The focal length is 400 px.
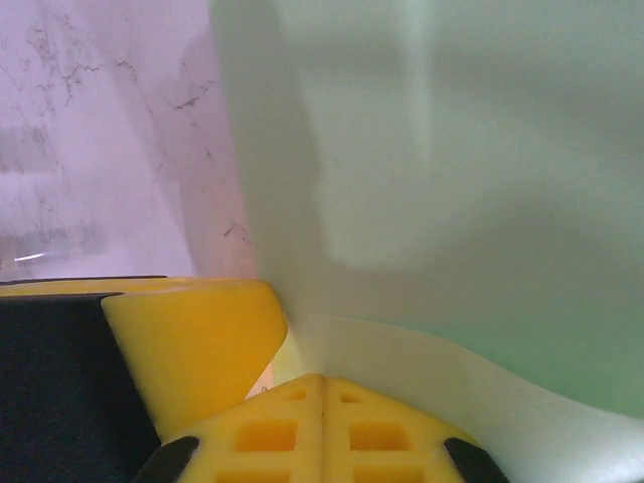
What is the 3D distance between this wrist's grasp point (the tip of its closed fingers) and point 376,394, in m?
0.018

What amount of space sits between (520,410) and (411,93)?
0.182 feet

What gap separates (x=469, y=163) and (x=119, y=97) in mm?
135

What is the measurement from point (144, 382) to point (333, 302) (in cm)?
4.0

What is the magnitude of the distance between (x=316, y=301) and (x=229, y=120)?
0.170ft

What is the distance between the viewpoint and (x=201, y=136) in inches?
4.43

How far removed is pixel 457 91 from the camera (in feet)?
0.203

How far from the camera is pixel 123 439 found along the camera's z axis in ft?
0.222

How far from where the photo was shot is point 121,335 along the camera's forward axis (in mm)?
67

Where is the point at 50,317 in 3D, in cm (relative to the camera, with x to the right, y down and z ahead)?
(-4.5, 1.2, 6.6)

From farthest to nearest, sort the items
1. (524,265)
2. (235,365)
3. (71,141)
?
1. (71,141)
2. (235,365)
3. (524,265)

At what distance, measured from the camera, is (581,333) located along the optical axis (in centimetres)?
5.6

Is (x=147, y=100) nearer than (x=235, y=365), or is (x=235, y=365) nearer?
(x=235, y=365)

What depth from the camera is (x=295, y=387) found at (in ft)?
0.271

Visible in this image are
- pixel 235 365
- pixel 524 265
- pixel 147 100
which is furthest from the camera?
pixel 147 100

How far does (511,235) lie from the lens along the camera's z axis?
0.197 feet

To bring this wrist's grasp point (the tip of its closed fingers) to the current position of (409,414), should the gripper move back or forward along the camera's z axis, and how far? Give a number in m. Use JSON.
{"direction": "back", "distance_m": 0.022}

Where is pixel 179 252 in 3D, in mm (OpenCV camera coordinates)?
(-48, 2, 134)

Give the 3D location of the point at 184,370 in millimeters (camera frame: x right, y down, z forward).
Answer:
(-25, 23, 73)

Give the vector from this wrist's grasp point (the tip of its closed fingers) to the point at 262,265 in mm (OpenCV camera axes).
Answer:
(-16, -31, 11)

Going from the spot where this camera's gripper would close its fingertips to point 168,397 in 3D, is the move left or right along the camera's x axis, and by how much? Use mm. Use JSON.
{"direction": "left", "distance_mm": 28}

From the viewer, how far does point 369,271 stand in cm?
8.0

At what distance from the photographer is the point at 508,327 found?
6.3cm

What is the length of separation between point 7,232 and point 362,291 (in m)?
0.396

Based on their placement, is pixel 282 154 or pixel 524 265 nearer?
pixel 524 265

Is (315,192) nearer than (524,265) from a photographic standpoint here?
No

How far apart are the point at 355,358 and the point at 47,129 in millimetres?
220
